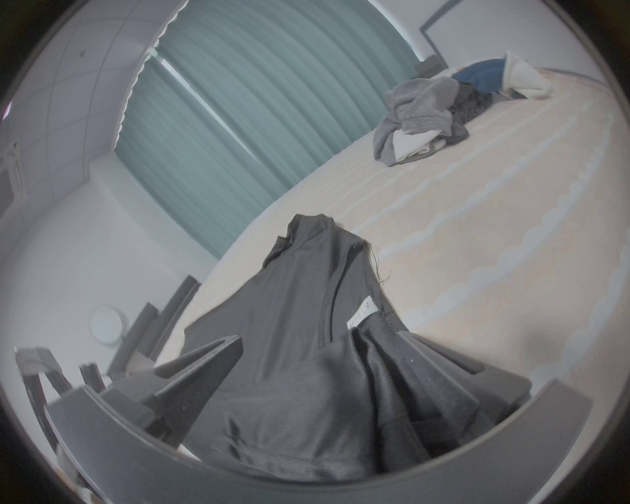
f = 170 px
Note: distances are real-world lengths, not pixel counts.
The straight-line distance between the spot at (364, 164) and the spot at (293, 231) is 11.6 inches.
Weighing the spot at (443, 312) against the spot at (330, 140) for camera distance, the nearer is the spot at (443, 312).
The camera is separated from the spot at (275, 263) by 13.3 inches.
The spot at (293, 231) is at a depth of 14.7 inches.
